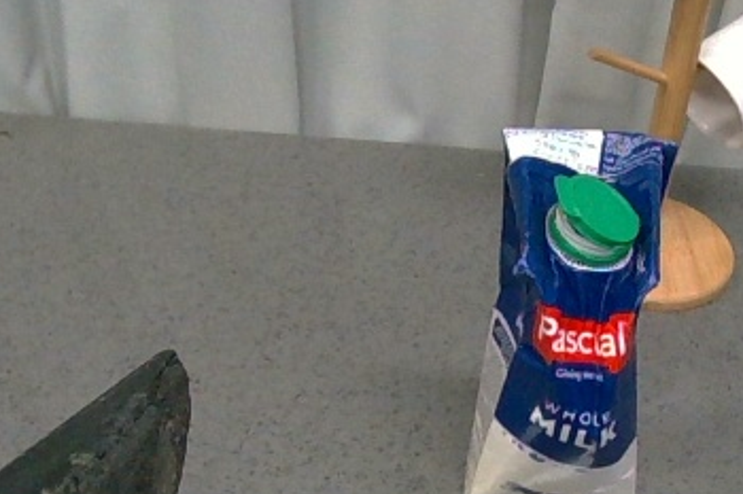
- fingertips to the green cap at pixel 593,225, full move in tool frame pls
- 37 millimeters to the right, 72 millimeters down, 169 millimeters forward
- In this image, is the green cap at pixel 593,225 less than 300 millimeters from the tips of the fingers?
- yes
